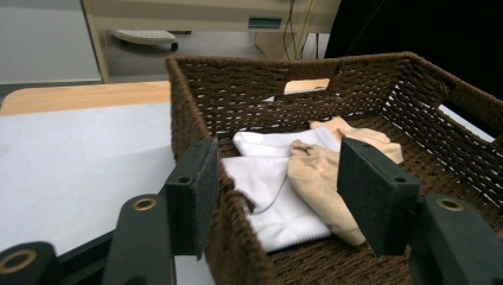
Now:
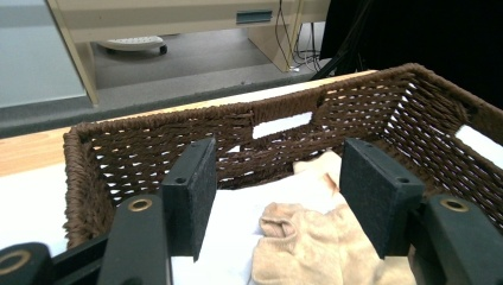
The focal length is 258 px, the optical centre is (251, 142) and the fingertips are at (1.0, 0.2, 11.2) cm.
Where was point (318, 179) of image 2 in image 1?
[331, 133]
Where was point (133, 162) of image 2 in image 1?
[199, 93]
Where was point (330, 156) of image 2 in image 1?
[339, 120]
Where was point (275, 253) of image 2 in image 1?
[303, 167]
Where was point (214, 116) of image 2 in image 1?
[261, 67]
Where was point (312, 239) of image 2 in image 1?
[328, 163]
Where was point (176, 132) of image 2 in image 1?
[233, 74]
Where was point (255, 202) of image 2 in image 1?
[282, 143]
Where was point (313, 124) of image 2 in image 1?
[329, 90]
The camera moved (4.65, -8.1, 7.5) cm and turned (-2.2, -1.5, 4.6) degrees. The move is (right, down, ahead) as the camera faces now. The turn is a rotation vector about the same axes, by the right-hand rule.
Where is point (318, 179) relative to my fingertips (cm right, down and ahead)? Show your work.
Match in image 1: (331, 133)
Lens distortion: small
Corrected for the turn = (331, 133) rotated by (2.2, 1.5, -4.6) degrees = (337, 116)
Disparity in y = 116 − 179 = -63 px
Pixels from centre = 116 − 142 = -26 px
Depth = (focal length × move down − pixels from centre × move ahead) / disparity = (258 × (-8.1) − (-26) × 7.5) / (-63) = (-2089.8 − (-195)) / (-63) = -1894.8 / (-63) = 30.1 cm
Right of the camera = (x − centre x) × depth / focal length = (318 − 251) × 30.1 / 258 = 7.8 cm
Down from the camera = (y − centre y) × depth / focal length = (179 − 142) × 30.1 / 258 = 4.3 cm
From the fingertips = (right, down, depth) − fingertips = (7.8, 4.3, 30.1) − (1.0, 0.2, 11.2) = (6.8, 4.1, 18.9) cm
Between the fingers? no
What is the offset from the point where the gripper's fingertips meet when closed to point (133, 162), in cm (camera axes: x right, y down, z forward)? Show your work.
Match in image 1: (199, 93)
Lens distortion: small
Corrected for the turn = (199, 93) rotated by (2.2, 1.5, -4.6) degrees = (201, 87)
Disparity in y = 87 − 162 = -75 px
Pixels from centre = 87 − 142 = -55 px
Depth = (focal length × move down − pixels from centre × move ahead) / disparity = (258 × (-8.1) − (-55) × 7.5) / (-75) = (-2089.8 − (-412.5)) / (-75) = -1677.3 / (-75) = 22.4 cm
Right of the camera = (x − centre x) × depth / focal length = (133 − 251) × 22.4 / 258 = -10.2 cm
Down from the camera = (y − centre y) × depth / focal length = (162 − 142) × 22.4 / 258 = 1.7 cm
From the fingertips = (right, down, depth) − fingertips = (-10.2, 1.7, 22.4) − (1.0, 0.2, 11.2) = (-11.2, 1.5, 11.2) cm
Between the fingers? no
